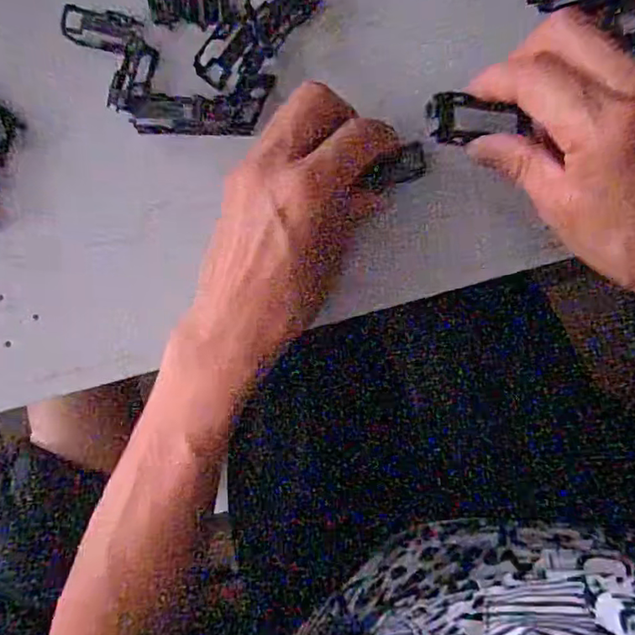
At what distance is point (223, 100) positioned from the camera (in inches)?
11.83

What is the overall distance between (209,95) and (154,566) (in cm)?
23.5

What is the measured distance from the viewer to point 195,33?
0.987 feet

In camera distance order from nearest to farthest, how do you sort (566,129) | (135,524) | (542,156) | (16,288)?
(566,129), (542,156), (135,524), (16,288)

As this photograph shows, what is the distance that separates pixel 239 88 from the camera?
0.300 metres

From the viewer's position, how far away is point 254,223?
24.3cm

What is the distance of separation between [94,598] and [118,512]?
42mm

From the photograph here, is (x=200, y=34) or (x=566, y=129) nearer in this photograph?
(x=566, y=129)

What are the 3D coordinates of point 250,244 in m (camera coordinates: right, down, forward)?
(-0.029, -0.031, 0.245)

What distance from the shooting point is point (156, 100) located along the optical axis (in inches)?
11.85

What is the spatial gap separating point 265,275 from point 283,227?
0.023 metres

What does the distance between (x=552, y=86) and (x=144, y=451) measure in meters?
0.243

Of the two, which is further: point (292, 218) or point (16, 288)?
point (16, 288)

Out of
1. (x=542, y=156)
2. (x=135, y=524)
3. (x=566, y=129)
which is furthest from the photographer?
(x=135, y=524)

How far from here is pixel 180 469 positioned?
270 mm

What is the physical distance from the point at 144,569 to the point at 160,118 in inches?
8.80

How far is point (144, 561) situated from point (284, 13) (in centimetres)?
28.2

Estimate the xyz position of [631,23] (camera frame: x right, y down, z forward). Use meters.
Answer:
(0.154, -0.145, 0.274)

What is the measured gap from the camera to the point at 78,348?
1.487ft

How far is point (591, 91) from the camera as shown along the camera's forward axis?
211mm

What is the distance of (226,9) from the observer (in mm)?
300

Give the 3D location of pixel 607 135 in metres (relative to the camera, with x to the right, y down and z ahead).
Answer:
(0.108, -0.068, 0.209)

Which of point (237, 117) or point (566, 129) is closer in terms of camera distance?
point (566, 129)
